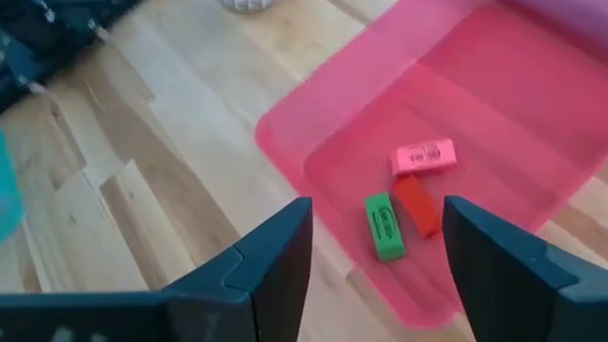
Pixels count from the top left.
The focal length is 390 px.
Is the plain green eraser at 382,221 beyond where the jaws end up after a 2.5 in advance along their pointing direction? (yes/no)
Yes.

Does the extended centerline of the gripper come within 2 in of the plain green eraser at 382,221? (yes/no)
No.

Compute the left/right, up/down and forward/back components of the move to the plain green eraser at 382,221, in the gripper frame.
0.6 in right, 3.9 in down, 6.2 in forward.

